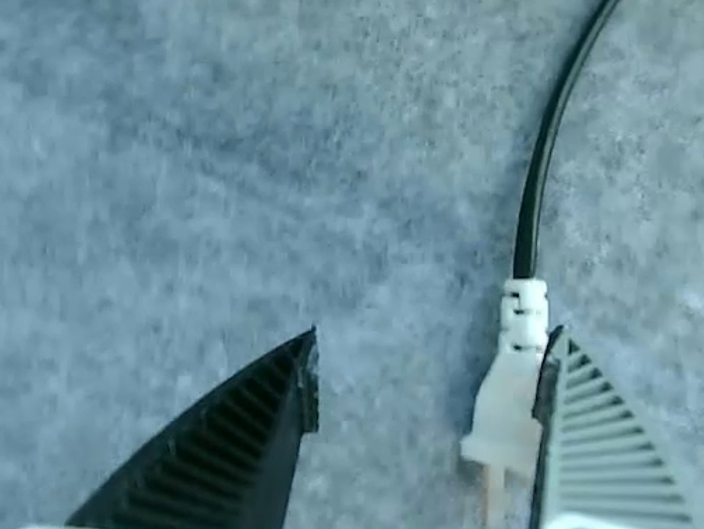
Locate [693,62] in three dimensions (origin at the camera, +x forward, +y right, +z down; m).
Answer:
(0.139, 0.075, -0.044)

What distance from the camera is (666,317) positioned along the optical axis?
14.0 cm

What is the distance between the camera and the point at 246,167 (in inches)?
5.56

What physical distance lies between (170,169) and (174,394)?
50 mm

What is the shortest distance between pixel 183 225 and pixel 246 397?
0.164 feet

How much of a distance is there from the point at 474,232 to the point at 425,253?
1.2 cm

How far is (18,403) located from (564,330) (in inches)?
4.70

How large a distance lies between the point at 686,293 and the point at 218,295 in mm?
104

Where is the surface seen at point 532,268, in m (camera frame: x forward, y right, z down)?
(0.138, 0.039, 0.001)

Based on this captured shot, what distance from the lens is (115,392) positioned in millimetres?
143

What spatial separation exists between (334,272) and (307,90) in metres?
0.041

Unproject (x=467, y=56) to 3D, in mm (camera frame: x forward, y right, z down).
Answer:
(140, 26, -46)

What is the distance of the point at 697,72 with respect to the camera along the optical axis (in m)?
0.139

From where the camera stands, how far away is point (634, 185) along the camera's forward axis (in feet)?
0.457

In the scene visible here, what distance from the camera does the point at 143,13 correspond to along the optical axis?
0.141m

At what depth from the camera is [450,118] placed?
0.140m

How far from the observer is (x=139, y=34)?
0.464ft

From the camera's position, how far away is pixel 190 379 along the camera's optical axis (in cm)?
14.2
